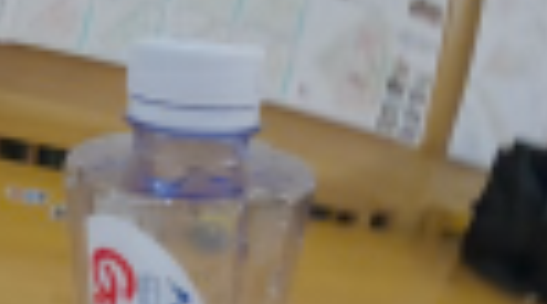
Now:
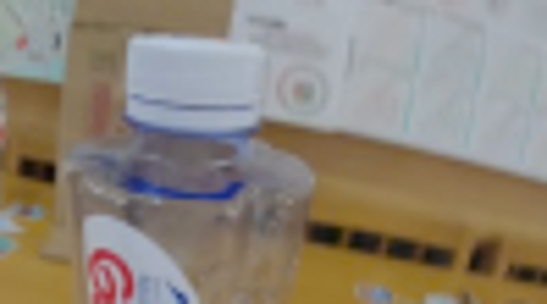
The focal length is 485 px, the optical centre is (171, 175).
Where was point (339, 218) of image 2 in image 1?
[24, 134]
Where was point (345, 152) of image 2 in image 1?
[23, 65]
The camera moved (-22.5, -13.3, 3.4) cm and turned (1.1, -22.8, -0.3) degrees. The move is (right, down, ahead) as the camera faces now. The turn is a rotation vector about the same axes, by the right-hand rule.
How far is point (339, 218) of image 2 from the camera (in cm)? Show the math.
In image 1: (24, 134)
Lens distortion: too large to triangulate
Depth by eye: about 81.7 cm
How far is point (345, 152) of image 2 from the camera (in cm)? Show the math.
In image 1: (23, 65)
Lens distortion: too large to triangulate
Depth by eye: about 79.8 cm
